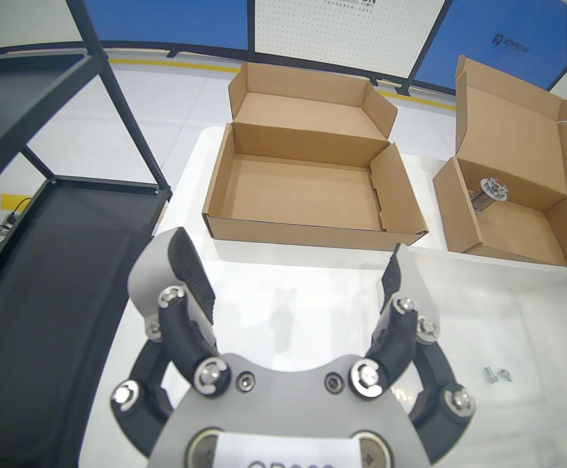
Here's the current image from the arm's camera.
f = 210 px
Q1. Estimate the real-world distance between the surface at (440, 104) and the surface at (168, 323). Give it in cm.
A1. 275.8 centimetres

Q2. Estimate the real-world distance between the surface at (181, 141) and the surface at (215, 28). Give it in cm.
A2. 105.2 centimetres

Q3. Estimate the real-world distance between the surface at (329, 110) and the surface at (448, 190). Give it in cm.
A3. 31.0 centimetres

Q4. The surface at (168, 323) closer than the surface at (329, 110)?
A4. Yes

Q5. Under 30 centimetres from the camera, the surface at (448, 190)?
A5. No

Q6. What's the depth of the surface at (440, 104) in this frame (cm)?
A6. 193.1 centimetres

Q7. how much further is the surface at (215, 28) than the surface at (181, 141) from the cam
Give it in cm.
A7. 24.9 centimetres

